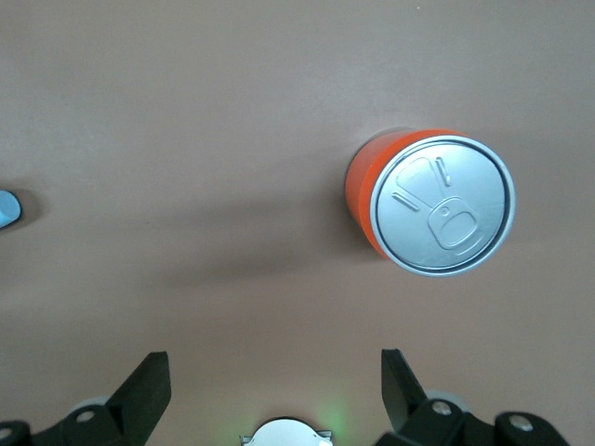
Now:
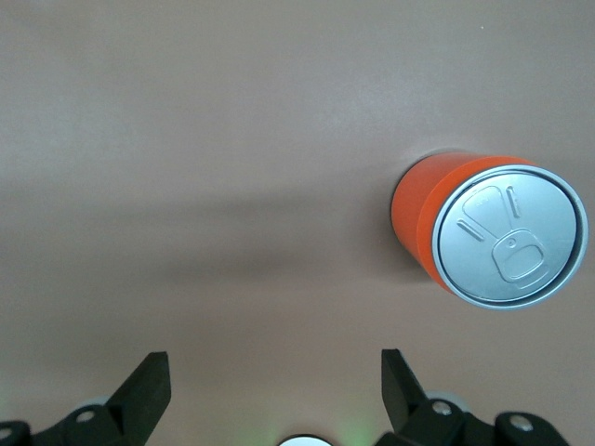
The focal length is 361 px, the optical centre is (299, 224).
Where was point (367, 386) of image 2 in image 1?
[339, 364]
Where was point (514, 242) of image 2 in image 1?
[447, 211]
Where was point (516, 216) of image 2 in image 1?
[447, 185]
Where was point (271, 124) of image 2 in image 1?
[222, 116]
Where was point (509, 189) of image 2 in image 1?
[438, 159]
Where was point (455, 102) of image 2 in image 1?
[398, 82]
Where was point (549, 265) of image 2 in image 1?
[483, 230]
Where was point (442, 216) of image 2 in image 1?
[378, 189]
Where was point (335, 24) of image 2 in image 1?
[276, 13]
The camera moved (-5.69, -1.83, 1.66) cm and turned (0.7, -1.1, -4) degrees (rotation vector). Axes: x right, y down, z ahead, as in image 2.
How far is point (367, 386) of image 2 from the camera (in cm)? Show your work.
Match in image 1: (339, 364)
Lens distortion: small
Corrected for the turn = (339, 364) rotated by (-0.7, 1.1, 4) degrees = (336, 372)
Shift in x = 336 − 367 = -31 px
Pixels from centre = 336 − 299 = 37 px
Depth = (focal length × move right − pixels from centre × move ahead) / shift = (361 × (-5.69) − 37 × 1.66) / (-31) = (-2054.09 − 61.42) / (-31) = -2115.51 / (-31) = 68.2 cm
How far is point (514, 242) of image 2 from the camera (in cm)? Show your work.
Match in image 1: (447, 211)
Lens distortion: small
Corrected for the turn = (447, 211) rotated by (-0.7, 1.1, 4) degrees = (456, 226)
Shift in x = 456 − 514 = -58 px
Pixels from centre = 456 − 299 = 157 px
Depth = (focal length × move right − pixels from centre × move ahead) / shift = (361 × (-5.69) − 157 × 1.66) / (-58) = (-2054.09 − 260.62) / (-58) = -2314.71 / (-58) = 39.9 cm
